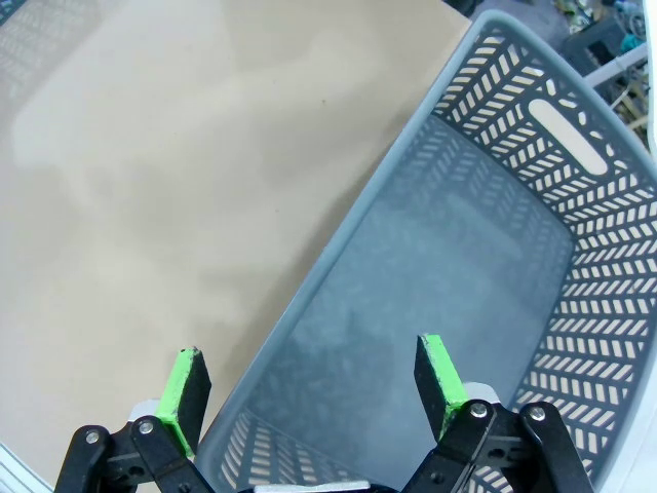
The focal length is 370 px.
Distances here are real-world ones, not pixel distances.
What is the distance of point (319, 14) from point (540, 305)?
13.06 inches

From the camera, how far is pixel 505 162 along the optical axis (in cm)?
29.5

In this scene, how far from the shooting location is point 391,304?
268 mm

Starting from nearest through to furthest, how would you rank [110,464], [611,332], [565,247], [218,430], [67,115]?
[110,464] → [218,430] → [611,332] → [67,115] → [565,247]

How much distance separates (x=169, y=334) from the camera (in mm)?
239

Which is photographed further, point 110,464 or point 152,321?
point 152,321

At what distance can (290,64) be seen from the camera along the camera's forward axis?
0.282m

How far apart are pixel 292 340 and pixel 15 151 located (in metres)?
0.282

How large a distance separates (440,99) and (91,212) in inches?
11.21

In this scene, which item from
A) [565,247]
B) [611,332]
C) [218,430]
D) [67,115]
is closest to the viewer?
[218,430]

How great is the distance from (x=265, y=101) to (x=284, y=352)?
7.49 inches

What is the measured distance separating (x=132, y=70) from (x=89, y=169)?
93mm

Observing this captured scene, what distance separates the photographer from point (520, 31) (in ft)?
0.598

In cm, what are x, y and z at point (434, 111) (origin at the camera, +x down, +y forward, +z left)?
(-12.2, 29.2, -9.0)

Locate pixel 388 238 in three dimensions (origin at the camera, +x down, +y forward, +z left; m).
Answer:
(-0.012, 0.274, -0.045)

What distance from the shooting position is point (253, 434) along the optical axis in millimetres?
207

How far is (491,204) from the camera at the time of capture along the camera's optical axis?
0.967 feet

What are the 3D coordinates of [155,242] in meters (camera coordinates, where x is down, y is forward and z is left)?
(-0.009, 0.245, 0.122)

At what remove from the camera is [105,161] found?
0.243m

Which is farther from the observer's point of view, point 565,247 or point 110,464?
point 565,247

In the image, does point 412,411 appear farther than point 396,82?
No

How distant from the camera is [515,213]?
0.299 m

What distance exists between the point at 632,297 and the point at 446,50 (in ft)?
0.916
